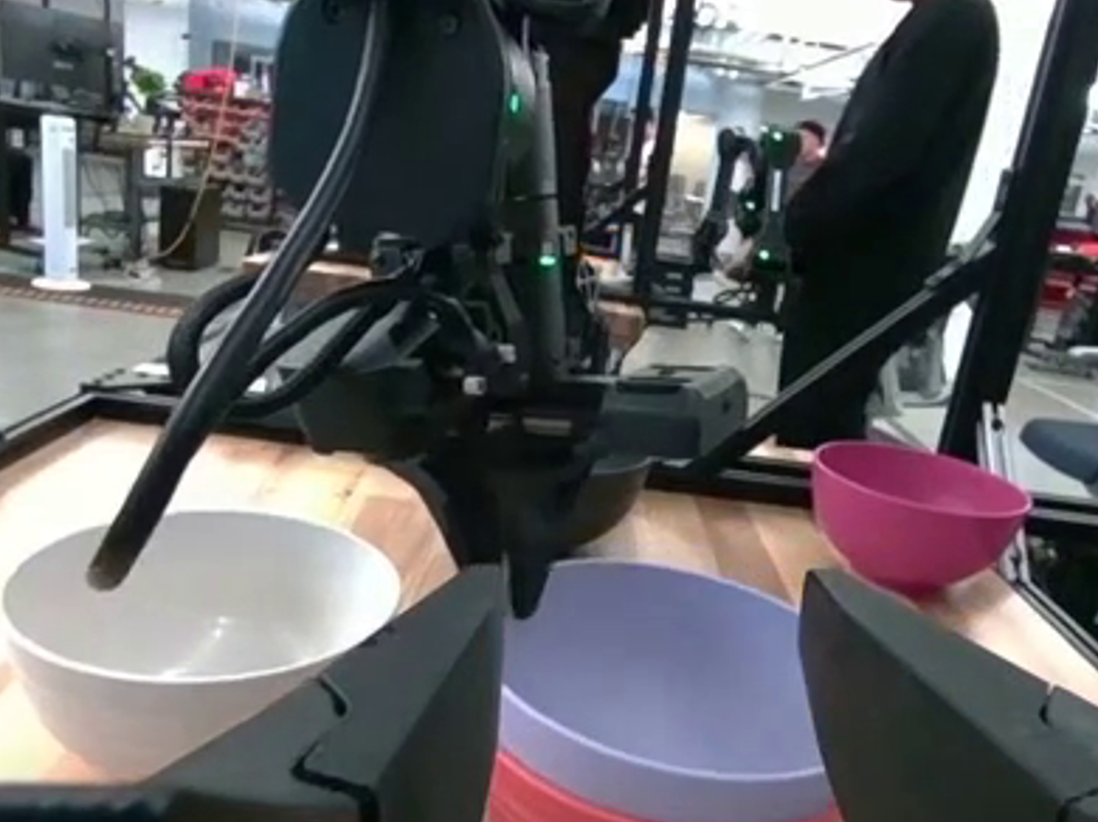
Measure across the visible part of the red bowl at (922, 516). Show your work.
True size ≈ 13.1 cm
Edge pixels: (813, 487), (1003, 550)
Size in pixels = √((1003 - 813)² + (550 - 487)²) = 200 px
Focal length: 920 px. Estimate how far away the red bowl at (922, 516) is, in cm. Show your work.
Depth = focal length × true size / size in pixels = 920 × 13.1 / 200 = 60.3 cm
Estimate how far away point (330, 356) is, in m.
0.276
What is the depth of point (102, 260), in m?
5.086
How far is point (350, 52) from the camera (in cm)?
22.4
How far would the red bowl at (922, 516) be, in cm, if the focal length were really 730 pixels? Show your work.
Depth = focal length × true size / size in pixels = 730 × 13.1 / 200 = 47.8 cm
